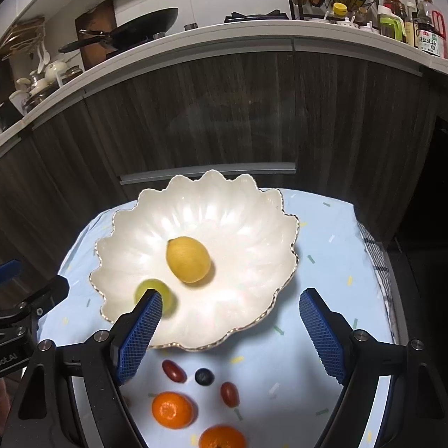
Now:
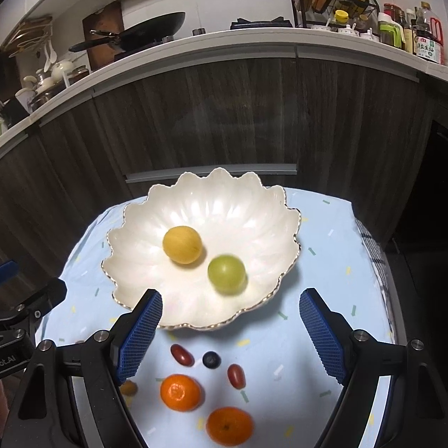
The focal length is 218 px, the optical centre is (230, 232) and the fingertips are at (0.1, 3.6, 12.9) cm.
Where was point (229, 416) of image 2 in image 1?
[221, 437]
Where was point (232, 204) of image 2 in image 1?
[226, 209]
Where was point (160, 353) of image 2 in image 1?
[152, 368]
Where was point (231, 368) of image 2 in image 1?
[224, 386]
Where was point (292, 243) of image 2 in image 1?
[289, 253]
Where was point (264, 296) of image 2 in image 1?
[257, 316]
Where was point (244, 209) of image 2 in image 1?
[238, 214]
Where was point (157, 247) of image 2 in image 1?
[148, 255]
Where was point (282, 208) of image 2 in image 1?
[279, 214]
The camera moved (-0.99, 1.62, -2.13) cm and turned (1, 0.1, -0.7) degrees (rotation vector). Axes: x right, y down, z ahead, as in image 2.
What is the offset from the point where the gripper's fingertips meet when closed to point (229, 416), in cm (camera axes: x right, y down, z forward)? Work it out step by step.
Match in image 1: (221, 437)
Lens distortion: too large to triangulate
Depth by eye ≈ 15.4 cm
Right of the camera ≈ -0.1 cm
Down from the camera ≈ 17.8 cm
Offset = (right, down, depth) - fingertips = (-0.1, 17.8, 15.4) - (0.1, 3.6, 12.9) = (-0.2, 14.2, 2.5) cm
Would closing now pinch that exact spot? no
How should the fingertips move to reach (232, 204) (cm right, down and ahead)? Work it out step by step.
Match in image 1: (226, 209)
Lens distortion: small
Corrected for the turn = (226, 209) rotated by (-1, -0.1, 0.7) degrees = (226, 213)
Shift in y = 213 - 204 = 9 px, too small to triangulate
Depth by eye ≈ 38.2 cm
Right of the camera = (x - centre x) · depth / focal length = (232 - 230) · 38.2 / 218 = 0.4 cm
Down from the camera = (y - centre y) · depth / focal length = (204 - 232) · 38.2 / 218 = -4.9 cm
Offset = (right, down, depth) - fingertips = (0.4, -4.9, 38.2) - (0.1, 3.6, 12.9) = (0.3, -8.5, 25.3) cm
Would closing now pinch that exact spot? no
